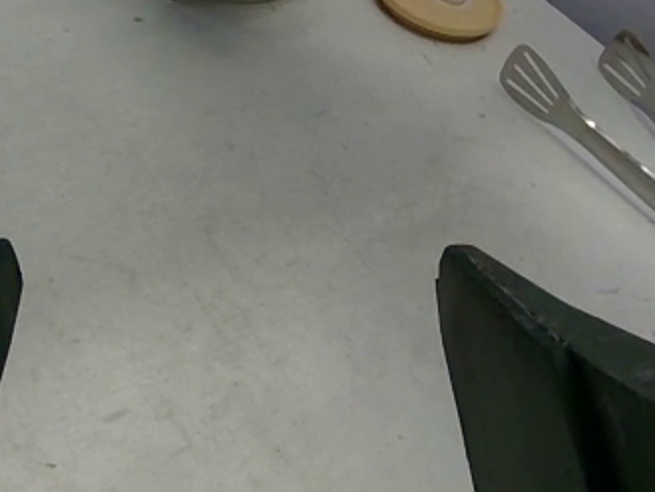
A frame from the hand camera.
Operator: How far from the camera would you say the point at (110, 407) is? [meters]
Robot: 0.372m.
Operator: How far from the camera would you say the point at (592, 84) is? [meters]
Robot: 0.667m.
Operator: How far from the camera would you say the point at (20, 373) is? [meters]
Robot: 0.367m.
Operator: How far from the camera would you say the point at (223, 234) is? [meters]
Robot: 0.456m.
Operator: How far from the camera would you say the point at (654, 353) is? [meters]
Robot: 0.096m.
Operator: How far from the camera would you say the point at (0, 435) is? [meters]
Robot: 0.348m.
